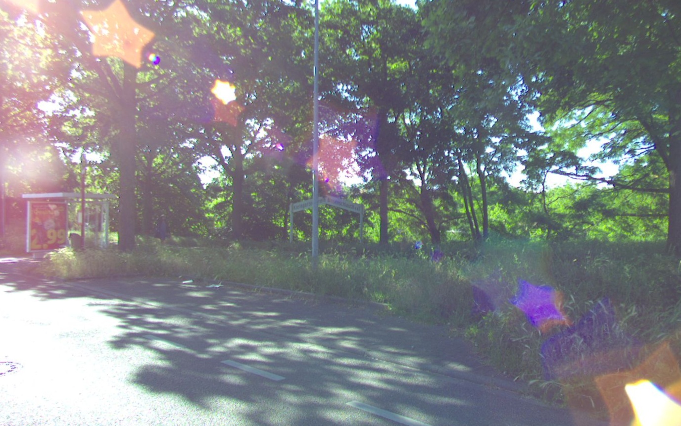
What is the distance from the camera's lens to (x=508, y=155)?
2111cm

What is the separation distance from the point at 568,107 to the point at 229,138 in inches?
649

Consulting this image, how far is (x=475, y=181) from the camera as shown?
24.8 metres

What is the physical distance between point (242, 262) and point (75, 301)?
14.5 ft

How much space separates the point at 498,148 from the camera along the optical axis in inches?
855

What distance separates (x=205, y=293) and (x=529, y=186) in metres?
18.2

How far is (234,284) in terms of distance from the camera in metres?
11.2

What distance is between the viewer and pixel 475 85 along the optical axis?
5304mm

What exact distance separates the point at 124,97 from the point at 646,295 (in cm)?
1446

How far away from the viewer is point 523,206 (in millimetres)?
24526

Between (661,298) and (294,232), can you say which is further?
(294,232)

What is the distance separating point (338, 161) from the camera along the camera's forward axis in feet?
56.1

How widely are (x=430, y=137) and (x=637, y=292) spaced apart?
1137 cm

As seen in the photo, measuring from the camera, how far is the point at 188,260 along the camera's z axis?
13.4 metres

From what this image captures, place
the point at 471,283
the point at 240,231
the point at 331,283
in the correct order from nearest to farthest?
the point at 471,283 → the point at 331,283 → the point at 240,231

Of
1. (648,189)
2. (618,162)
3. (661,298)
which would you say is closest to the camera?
(661,298)

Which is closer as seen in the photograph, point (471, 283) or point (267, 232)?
point (471, 283)

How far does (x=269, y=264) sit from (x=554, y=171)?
44.9 feet

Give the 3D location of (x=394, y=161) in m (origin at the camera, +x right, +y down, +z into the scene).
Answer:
(1.60, -1.48, 14.47)

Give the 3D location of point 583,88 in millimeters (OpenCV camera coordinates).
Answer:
(3933, -1953, 7731)

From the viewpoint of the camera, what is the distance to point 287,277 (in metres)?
10.4

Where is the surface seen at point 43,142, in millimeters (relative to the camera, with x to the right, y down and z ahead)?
(-14137, -3265, 24587)
